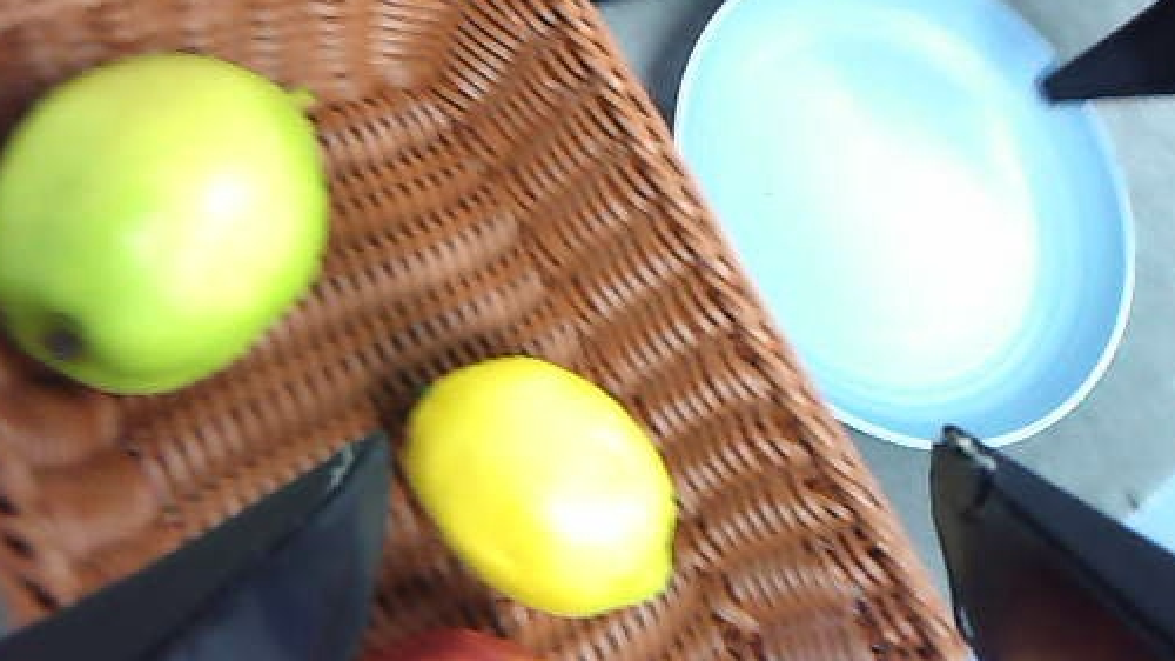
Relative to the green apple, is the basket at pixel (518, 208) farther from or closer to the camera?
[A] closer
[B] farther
[B]
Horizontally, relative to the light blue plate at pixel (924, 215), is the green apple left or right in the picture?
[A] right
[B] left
[B]
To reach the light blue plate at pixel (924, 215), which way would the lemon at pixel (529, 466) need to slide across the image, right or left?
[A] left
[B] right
[B]
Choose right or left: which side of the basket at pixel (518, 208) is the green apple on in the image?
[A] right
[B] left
[B]
